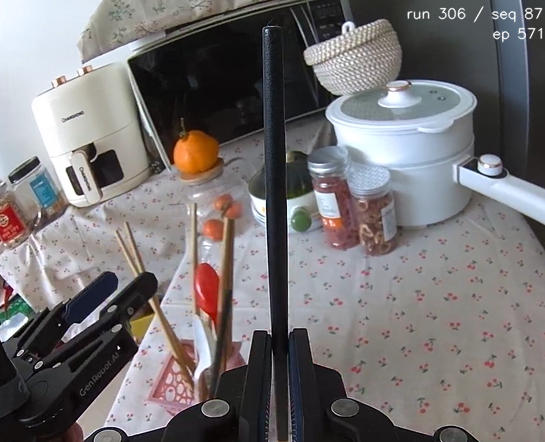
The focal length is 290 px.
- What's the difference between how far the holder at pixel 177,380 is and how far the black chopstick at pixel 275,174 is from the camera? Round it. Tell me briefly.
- I'd say 0.21 m.
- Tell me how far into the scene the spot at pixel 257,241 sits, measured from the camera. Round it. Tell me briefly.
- About 0.60 m from the camera.
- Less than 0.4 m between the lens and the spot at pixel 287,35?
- no
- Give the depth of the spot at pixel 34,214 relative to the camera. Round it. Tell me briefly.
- About 0.70 m from the camera.
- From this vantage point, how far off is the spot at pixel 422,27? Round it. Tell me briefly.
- It's roughly 0.65 m from the lens.
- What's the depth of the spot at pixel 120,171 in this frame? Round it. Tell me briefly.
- Depth: 0.71 m.
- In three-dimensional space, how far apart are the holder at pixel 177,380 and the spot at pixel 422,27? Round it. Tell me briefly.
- Just about 0.82 m.
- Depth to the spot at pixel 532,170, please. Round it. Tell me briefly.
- The camera is 0.55 m from the spot at pixel 532,170.
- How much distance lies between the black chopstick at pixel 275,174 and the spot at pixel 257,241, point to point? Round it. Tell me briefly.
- Estimated: 0.50 m.
